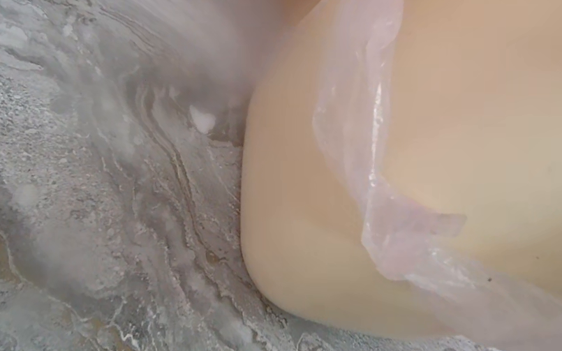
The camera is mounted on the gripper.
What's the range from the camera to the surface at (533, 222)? Its depth is about 0.163 meters.
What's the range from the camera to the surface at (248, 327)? Its depth is about 0.288 meters.
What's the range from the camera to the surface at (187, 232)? Its depth is about 0.285 meters.
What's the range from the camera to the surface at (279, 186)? Its depth is about 0.266 meters.
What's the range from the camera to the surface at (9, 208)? Its depth is about 0.228 meters.
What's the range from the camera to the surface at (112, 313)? Its depth is about 0.242 meters.
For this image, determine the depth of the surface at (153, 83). Roughly 0.308 meters from the viewpoint.
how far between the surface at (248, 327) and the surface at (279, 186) Roughly 0.085 meters.
